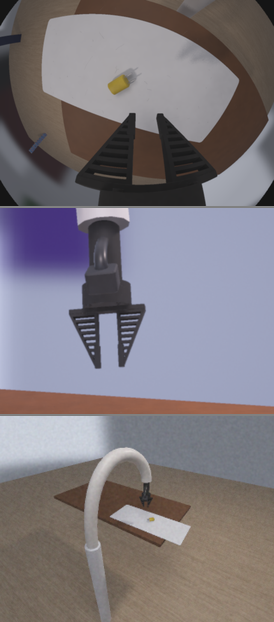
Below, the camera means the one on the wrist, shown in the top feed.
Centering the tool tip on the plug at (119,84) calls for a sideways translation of forty-one millimetres left.
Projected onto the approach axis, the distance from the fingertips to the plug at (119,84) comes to eighty-two millimetres.
